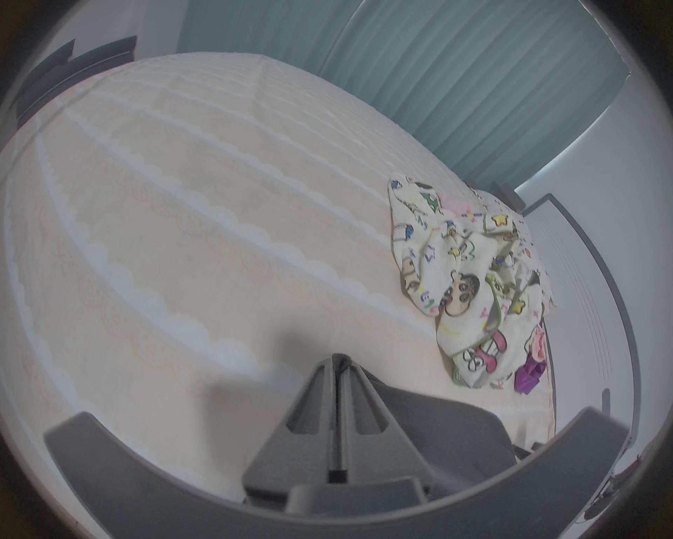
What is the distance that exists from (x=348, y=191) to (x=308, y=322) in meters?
0.160

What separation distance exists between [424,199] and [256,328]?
0.875 ft

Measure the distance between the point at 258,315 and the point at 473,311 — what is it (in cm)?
18.2

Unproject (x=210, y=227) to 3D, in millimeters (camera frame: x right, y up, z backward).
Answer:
(-85, 29, -109)

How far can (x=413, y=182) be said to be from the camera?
0.906 feet

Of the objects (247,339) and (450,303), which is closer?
(247,339)

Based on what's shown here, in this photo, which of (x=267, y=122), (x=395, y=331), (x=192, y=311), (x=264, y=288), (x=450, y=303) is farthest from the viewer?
(x=267, y=122)

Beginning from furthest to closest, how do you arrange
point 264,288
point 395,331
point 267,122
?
point 267,122 > point 395,331 > point 264,288

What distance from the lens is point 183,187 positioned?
0.359 feet

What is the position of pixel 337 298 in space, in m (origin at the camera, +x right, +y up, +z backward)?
(0.002, -0.021, -0.132)

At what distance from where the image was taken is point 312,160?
0.664 ft

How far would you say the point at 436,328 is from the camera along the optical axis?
0.562 ft

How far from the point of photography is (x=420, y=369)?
5.43 inches

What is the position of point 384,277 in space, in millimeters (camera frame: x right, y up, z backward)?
(46, -7, -166)

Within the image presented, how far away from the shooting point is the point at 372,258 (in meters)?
0.171

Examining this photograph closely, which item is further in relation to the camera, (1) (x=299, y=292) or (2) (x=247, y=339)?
(1) (x=299, y=292)

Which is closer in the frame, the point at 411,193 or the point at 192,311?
the point at 192,311

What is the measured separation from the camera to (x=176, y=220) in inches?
3.86

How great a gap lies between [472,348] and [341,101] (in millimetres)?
753

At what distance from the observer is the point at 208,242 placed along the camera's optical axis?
0.342 feet

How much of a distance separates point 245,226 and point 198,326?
7.5cm

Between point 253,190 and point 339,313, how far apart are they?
0.123 metres

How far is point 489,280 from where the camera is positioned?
16.2 centimetres
